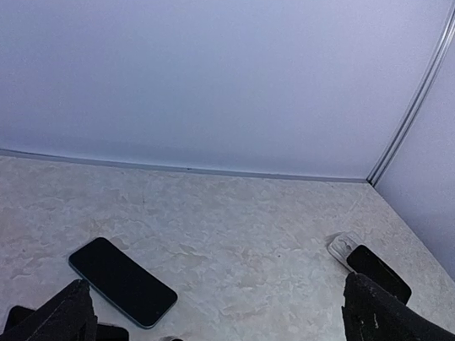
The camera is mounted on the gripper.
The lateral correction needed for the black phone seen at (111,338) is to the left.
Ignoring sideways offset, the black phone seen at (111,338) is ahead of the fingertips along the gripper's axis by 0.092m.
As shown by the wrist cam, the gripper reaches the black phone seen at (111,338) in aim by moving down.
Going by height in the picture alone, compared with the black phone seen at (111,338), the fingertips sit higher.
